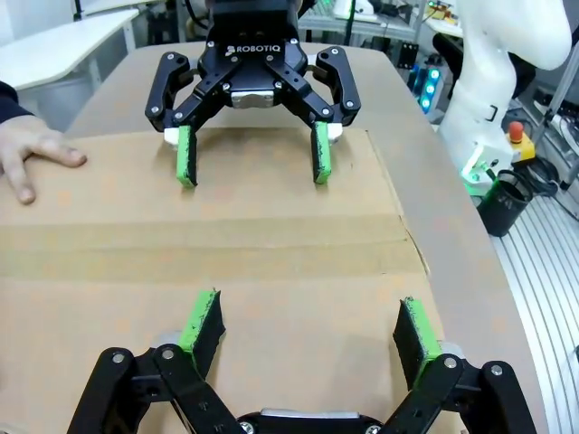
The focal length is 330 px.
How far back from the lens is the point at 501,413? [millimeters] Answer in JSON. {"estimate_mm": 68}
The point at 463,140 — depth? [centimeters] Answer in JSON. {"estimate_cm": 54.4}
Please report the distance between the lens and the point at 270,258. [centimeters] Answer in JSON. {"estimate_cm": 18.8}
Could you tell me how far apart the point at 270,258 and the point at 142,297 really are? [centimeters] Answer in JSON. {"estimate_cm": 7.7}
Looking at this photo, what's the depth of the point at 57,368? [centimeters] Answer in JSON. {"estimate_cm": 13.2}
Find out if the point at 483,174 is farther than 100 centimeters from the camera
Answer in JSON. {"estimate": false}
